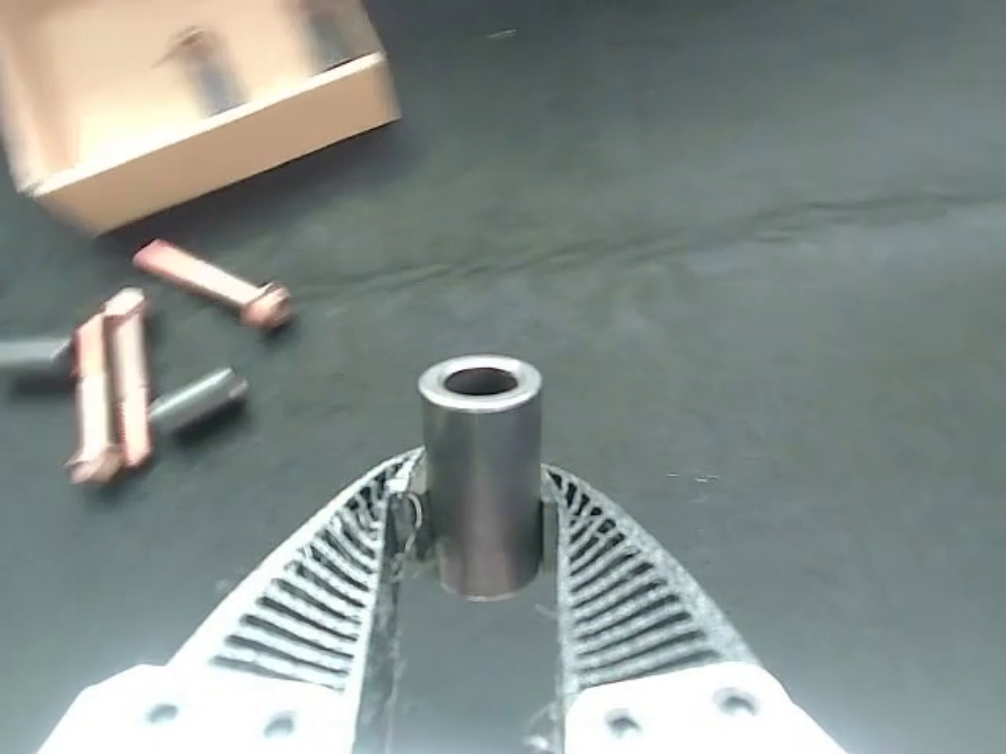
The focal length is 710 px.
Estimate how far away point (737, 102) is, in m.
0.358
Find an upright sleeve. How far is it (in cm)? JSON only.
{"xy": [480, 417], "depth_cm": 11.5}
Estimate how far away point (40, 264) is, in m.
0.343
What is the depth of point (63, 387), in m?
0.322
